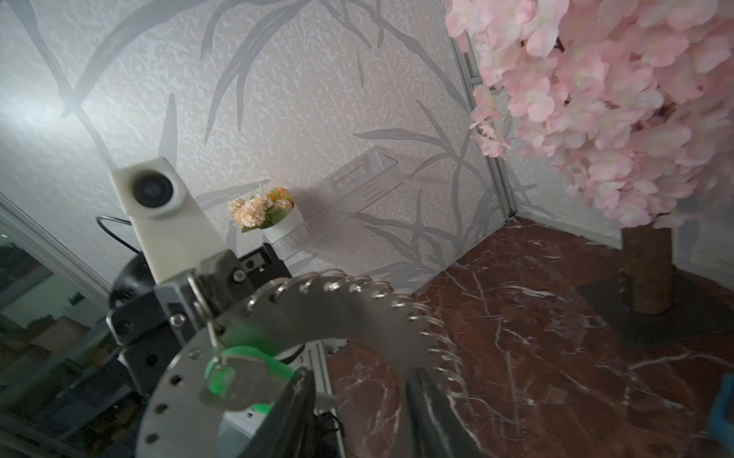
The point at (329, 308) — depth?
I'd say 10.3 cm.

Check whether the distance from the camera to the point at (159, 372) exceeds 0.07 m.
yes

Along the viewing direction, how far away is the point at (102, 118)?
Close to 51.4 cm.

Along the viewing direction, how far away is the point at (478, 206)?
Roughly 82.5 cm.

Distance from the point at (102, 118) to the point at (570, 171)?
The distance is about 81.9 cm.

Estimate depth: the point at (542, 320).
It's 52.4 cm away.

